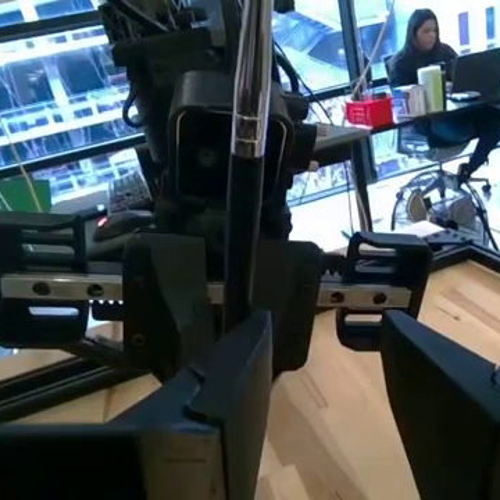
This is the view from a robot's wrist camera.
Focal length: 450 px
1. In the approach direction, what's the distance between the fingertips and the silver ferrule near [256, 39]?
0.021 meters
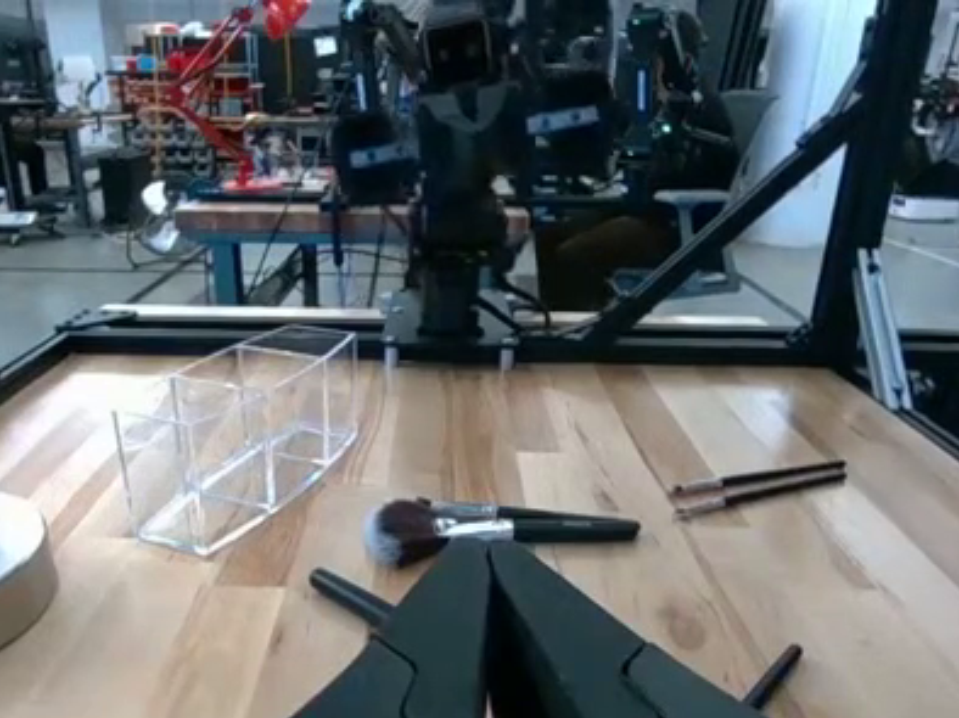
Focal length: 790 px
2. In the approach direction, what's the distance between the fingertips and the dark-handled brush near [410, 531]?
0.292 meters
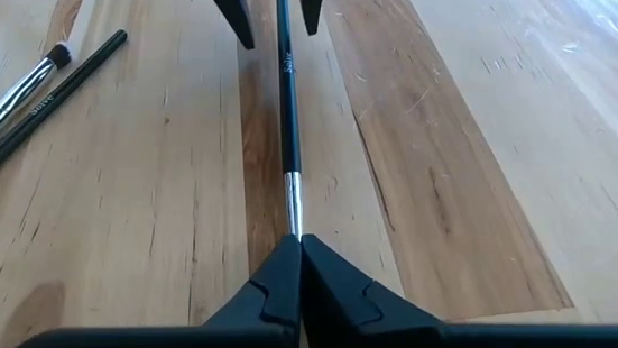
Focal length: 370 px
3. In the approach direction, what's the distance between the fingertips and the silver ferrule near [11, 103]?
0.030 meters
